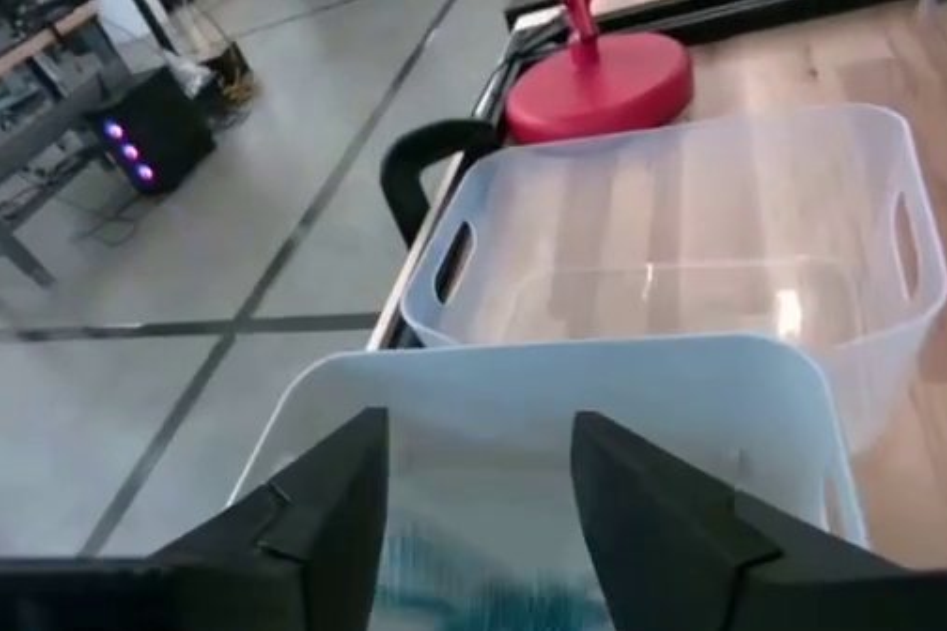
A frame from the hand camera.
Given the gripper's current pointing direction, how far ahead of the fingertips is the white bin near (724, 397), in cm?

I'd say 9.4 cm.

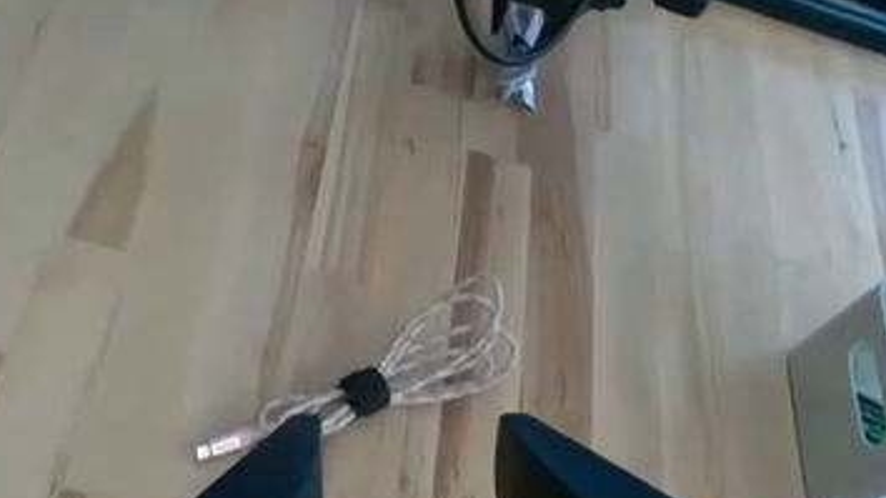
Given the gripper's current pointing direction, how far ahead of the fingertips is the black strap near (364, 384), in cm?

I'd say 27.6 cm.

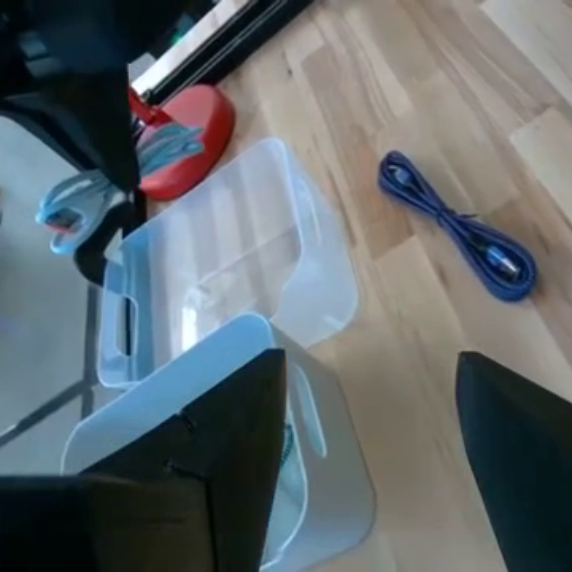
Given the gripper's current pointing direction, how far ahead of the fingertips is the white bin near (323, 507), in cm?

I'd say 10.6 cm.

